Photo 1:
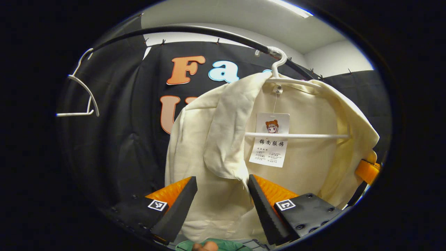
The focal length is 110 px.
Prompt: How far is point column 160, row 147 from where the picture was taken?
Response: Roughly 70.0 cm

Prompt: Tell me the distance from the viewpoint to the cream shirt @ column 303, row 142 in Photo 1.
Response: Roughly 13.0 cm

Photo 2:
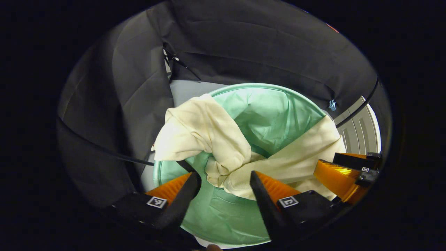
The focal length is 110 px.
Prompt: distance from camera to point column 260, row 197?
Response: Roughly 8.6 cm

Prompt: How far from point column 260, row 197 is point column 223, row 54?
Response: Roughly 79.1 cm

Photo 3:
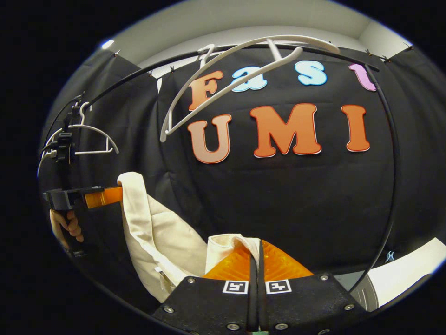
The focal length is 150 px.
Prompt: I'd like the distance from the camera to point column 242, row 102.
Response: Roughly 86.4 cm

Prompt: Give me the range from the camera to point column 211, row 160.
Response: Roughly 99.5 cm

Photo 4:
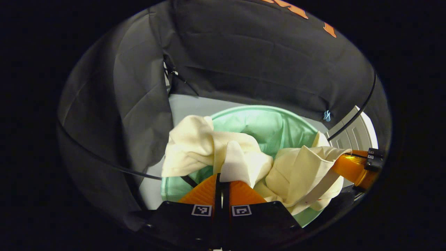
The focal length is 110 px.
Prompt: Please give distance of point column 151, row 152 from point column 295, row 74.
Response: Roughly 112.4 cm

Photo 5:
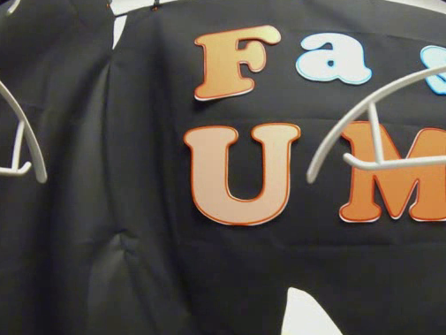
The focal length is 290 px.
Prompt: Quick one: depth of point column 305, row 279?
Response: Roughly 65.8 cm

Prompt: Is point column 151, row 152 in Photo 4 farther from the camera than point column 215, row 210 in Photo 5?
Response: No

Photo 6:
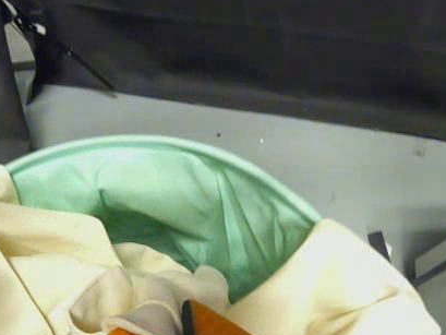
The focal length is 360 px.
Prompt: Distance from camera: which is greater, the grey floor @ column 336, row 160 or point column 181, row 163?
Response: The grey floor @ column 336, row 160

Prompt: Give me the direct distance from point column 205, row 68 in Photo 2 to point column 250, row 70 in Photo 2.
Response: Roughly 32.5 cm

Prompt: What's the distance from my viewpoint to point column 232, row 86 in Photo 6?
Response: Roughly 92.1 cm

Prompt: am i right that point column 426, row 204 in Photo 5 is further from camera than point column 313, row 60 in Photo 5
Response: No

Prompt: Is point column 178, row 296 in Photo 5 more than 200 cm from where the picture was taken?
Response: No

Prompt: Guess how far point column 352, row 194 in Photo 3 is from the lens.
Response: Roughly 60.3 cm

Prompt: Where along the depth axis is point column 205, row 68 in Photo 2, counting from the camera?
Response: Roughly 70.9 cm

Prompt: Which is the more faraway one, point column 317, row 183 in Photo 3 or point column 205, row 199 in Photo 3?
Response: Point column 205, row 199 in Photo 3

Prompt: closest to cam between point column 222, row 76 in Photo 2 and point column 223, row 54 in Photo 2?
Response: Point column 223, row 54 in Photo 2

